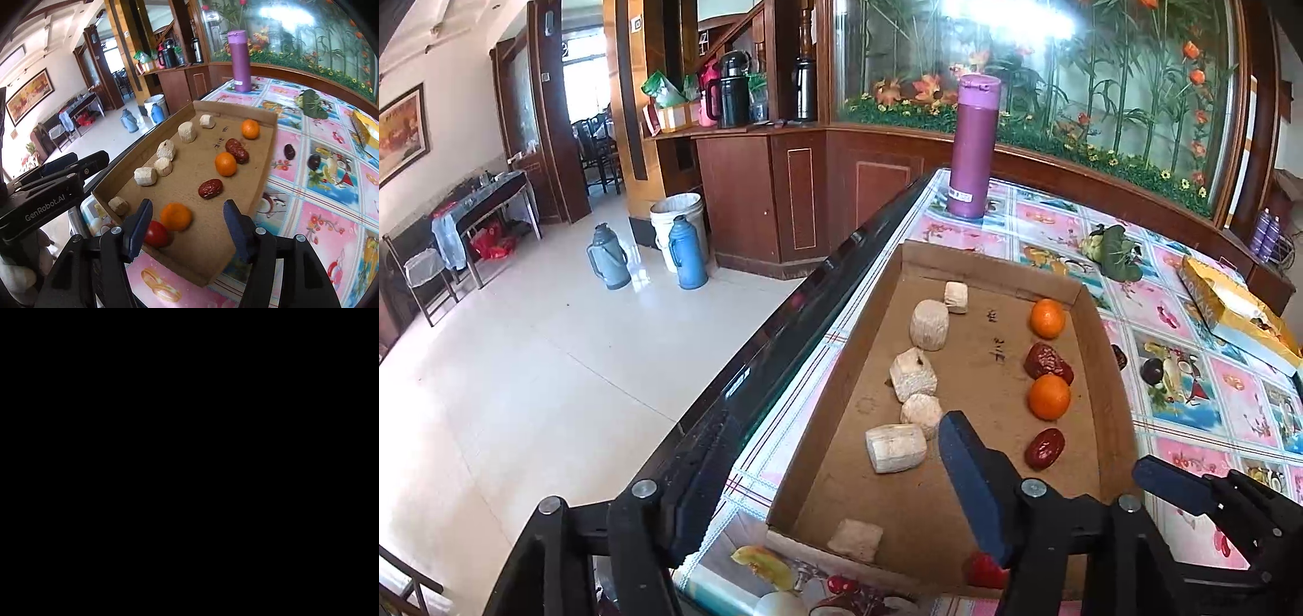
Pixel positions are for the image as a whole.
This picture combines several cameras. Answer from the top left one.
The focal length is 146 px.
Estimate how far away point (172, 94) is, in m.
1.60
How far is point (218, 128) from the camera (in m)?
0.29
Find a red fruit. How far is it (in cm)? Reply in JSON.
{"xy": [156, 234], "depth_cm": 13.9}
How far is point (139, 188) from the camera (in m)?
0.22
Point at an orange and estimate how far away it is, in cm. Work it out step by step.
Position in the image: (176, 216)
Edges: (162, 208), (189, 226)
Size in pixels = √((189 − 162)² + (226 − 208)²) = 32 px
Real size ≈ 3.6 cm
Distance = focal length × real size / size in pixels = 146 × 3.6 / 32 = 16.4 cm
